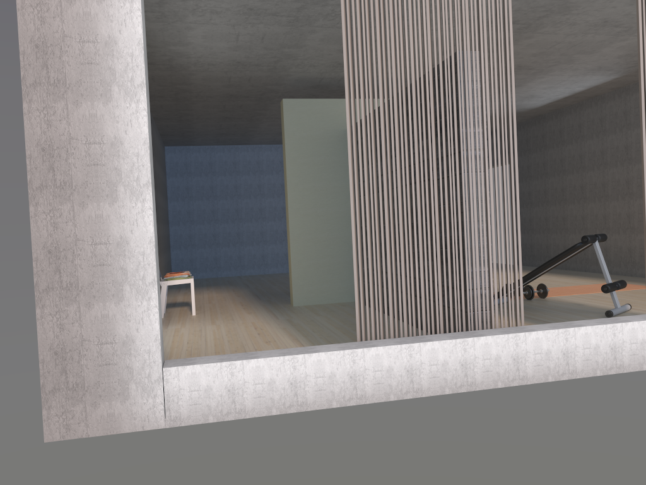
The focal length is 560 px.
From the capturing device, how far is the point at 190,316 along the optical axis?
21.1ft

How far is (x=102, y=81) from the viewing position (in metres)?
2.78

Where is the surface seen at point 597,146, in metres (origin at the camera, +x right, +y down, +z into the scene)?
(4.29, -1.50, 8.74)

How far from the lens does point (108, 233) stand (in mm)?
2801

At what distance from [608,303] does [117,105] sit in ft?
17.1

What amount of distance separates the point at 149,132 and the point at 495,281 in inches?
87.5

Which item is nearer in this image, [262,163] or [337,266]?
[337,266]

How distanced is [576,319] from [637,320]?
157 cm

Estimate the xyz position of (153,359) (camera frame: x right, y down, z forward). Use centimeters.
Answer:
(-86, 59, 286)

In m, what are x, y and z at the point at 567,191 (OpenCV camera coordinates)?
(4.16, -0.86, 9.51)

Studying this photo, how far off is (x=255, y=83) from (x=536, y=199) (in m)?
6.03

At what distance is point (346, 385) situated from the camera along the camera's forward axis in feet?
10.1

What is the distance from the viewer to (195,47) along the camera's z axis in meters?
5.50

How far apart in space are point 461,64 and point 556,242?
7317 millimetres

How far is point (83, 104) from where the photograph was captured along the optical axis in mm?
2765

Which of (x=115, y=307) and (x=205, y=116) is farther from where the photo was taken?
(x=205, y=116)

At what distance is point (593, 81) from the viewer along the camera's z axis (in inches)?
303

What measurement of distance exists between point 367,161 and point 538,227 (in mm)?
7976

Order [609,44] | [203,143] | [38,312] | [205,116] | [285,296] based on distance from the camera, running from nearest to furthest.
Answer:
[38,312] < [609,44] < [285,296] < [205,116] < [203,143]

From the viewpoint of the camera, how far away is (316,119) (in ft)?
22.4

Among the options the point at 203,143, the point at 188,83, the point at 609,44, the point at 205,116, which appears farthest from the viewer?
the point at 203,143

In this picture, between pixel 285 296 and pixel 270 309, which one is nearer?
pixel 270 309

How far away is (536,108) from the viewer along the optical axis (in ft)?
31.1
